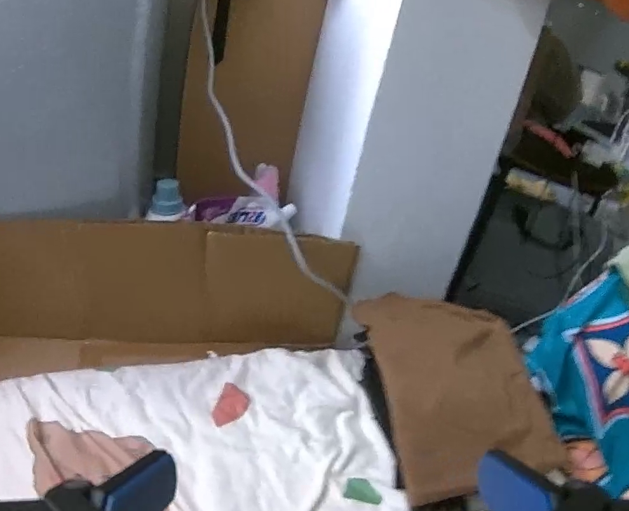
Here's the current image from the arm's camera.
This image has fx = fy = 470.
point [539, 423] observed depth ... 0.638 m.
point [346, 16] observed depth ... 0.787 m.
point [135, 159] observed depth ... 0.733 m.
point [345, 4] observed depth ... 0.791 m.
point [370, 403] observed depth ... 0.731 m.
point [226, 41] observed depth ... 0.867 m.
